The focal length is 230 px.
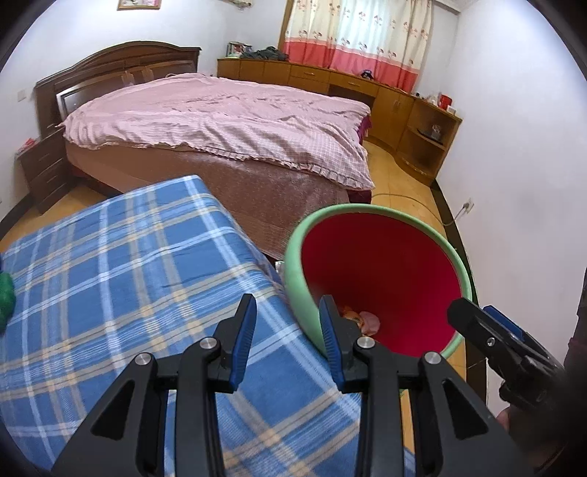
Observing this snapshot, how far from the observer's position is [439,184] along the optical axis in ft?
5.67

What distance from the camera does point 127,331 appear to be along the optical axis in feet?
0.52

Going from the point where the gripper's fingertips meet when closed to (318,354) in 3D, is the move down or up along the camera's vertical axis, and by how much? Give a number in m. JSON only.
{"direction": "down", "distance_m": 0.062}

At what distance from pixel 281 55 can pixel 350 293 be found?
3.21 m

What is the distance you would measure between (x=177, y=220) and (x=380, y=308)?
0.40 meters

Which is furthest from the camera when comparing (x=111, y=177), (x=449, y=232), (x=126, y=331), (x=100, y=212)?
(x=449, y=232)

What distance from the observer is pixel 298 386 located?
6.19 inches

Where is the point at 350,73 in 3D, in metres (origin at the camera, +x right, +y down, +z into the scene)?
(0.787, -2.242, 2.284)

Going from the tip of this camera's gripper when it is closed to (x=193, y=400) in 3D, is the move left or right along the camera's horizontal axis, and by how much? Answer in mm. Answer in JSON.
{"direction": "left", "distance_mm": 28}

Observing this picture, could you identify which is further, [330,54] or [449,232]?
[330,54]

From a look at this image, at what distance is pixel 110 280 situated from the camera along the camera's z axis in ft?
0.62

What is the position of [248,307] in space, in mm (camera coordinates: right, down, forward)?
(-21, 32, 106)

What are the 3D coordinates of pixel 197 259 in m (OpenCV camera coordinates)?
(-0.103, 0.019, 0.233)

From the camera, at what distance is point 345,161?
0.61m

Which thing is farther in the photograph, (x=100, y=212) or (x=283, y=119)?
(x=283, y=119)

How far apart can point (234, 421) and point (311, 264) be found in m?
0.22

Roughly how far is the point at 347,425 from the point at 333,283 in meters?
0.27

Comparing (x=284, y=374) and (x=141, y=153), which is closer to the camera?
(x=284, y=374)

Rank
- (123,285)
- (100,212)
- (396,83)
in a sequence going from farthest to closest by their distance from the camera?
(396,83)
(100,212)
(123,285)

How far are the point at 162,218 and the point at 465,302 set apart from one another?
33.2 cm

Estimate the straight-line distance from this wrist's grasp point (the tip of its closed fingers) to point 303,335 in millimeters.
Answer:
76

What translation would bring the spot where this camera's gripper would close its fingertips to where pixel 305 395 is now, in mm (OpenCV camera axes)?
(12, 88, 22)

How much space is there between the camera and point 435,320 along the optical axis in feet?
0.86

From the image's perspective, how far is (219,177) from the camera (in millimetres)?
678

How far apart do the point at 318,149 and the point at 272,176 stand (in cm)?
15.6

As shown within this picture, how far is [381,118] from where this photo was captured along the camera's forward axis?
2270 millimetres

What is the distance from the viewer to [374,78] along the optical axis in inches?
87.45
